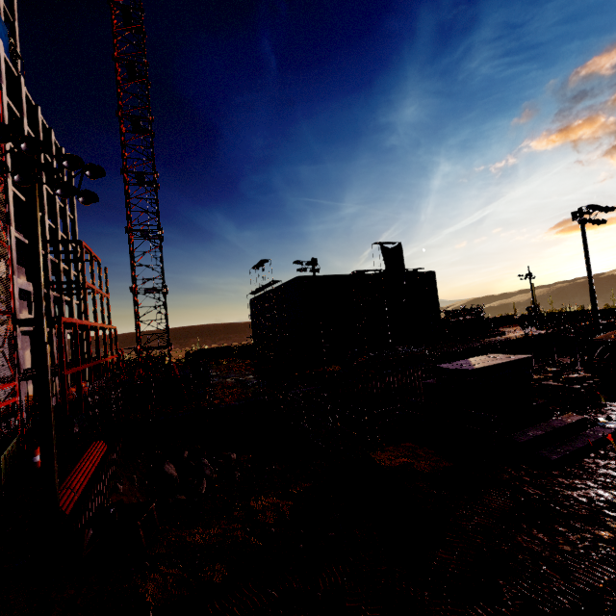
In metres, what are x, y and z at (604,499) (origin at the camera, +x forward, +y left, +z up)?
(8.34, -8.04, -5.18)

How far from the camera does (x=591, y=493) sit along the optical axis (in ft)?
28.3

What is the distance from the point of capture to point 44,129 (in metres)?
36.4

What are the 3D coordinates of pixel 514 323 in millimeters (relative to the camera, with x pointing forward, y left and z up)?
(70125, -47006, -3616)

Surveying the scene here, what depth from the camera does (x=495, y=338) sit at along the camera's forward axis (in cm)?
4925

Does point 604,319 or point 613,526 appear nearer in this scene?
point 613,526

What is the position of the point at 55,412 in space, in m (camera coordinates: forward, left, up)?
(27.38, 22.46, -9.28)

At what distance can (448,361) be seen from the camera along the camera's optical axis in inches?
1686

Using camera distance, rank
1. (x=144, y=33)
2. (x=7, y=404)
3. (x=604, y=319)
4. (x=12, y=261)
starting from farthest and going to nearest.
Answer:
(x=604, y=319) > (x=144, y=33) > (x=12, y=261) > (x=7, y=404)

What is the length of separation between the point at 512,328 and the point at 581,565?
2663 inches

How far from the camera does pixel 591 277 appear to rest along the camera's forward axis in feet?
67.9

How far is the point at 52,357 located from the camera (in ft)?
104

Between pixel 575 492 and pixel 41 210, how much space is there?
45262 mm

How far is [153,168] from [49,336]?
20488 millimetres

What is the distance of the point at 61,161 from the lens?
356 inches

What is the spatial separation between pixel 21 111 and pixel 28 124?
8531mm

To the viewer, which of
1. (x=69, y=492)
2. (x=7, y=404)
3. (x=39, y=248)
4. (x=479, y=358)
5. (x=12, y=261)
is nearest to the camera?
(x=39, y=248)

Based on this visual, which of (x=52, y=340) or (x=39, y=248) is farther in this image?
(x=52, y=340)

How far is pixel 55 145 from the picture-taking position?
39531 mm

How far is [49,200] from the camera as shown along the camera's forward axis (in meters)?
37.3

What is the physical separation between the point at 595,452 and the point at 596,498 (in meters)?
2.93

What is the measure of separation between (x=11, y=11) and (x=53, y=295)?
3803 centimetres
